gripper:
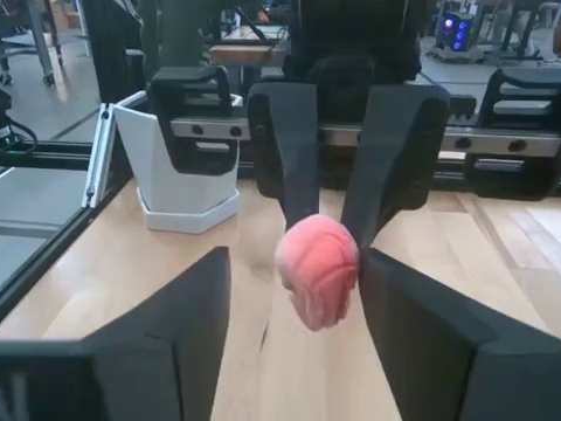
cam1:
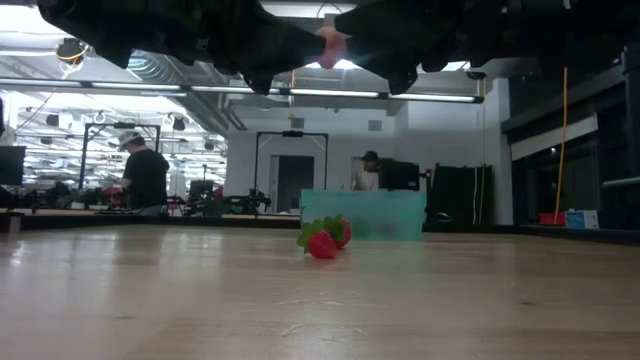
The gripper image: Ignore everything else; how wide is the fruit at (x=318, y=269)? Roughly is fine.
23mm
